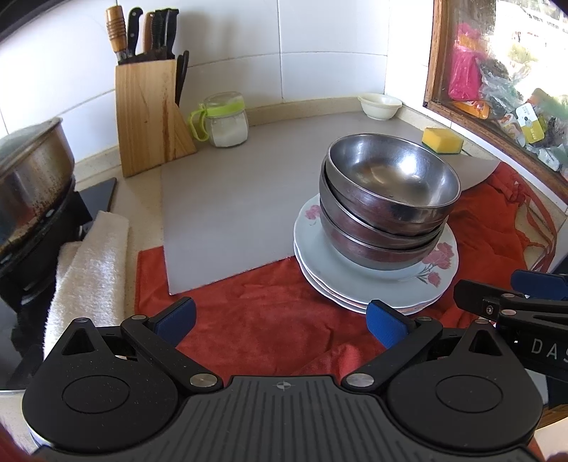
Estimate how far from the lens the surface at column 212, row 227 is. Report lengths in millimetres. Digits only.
324
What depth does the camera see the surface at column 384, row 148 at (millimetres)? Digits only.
222
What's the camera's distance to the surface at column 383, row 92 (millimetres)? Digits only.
638
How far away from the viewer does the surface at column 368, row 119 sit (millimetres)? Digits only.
590
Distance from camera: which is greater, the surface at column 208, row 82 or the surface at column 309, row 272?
surface at column 208, row 82
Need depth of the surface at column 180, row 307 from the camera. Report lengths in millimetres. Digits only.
123
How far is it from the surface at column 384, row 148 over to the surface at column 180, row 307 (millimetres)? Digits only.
213
